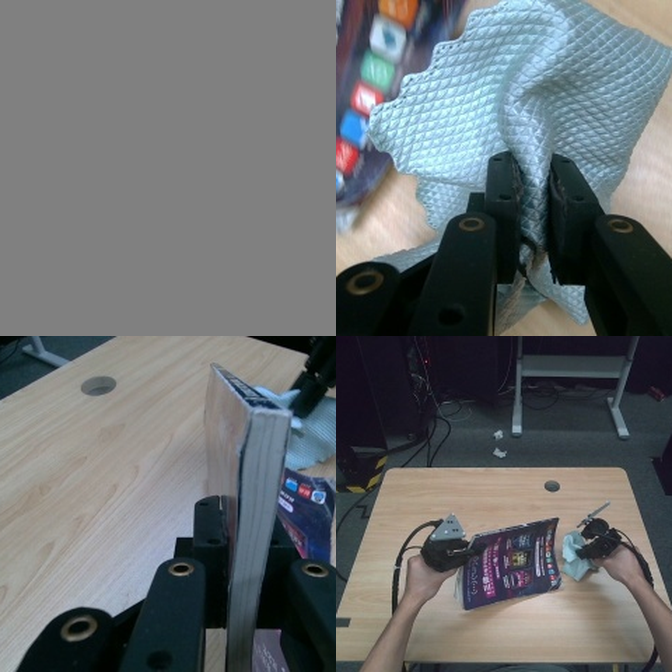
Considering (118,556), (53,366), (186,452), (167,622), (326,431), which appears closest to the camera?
(167,622)

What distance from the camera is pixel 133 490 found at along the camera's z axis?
0.32 metres

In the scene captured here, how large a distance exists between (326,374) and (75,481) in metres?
0.27

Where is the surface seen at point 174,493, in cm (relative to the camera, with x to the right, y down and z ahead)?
(0.7, -1.1, 31.3)

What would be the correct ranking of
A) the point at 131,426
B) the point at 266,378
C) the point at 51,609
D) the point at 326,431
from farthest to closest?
the point at 266,378, the point at 131,426, the point at 326,431, the point at 51,609

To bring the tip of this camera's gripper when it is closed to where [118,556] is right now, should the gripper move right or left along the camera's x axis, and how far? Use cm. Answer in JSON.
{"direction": "left", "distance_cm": 6.5}

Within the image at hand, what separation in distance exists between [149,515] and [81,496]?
0.07 metres

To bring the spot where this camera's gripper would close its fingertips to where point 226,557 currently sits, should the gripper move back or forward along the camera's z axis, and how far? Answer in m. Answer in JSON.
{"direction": "back", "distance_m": 0.033}

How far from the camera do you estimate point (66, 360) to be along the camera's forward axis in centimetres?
171.2

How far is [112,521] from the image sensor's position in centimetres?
29.9

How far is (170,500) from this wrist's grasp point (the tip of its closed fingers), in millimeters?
198

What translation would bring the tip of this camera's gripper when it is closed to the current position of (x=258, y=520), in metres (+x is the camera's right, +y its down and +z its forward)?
(-0.003, -0.004, -0.049)

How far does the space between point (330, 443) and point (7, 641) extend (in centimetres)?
34.0

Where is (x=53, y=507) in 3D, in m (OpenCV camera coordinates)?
(-0.112, 0.004, 0.316)

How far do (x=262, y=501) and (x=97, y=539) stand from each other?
0.804 feet

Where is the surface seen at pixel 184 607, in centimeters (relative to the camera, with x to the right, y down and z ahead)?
(0.3, 2.0, 6.0)

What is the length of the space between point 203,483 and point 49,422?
0.22 meters

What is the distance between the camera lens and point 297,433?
12.25 inches

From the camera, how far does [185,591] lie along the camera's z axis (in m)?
0.07

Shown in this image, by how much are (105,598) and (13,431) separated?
0.26 metres

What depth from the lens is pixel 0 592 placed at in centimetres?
26.6

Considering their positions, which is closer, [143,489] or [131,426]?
[143,489]

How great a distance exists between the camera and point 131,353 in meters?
0.50

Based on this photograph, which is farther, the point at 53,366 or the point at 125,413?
the point at 53,366

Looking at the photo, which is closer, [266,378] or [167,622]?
[167,622]

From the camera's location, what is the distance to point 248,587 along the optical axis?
0.07 meters

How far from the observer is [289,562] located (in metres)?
0.08
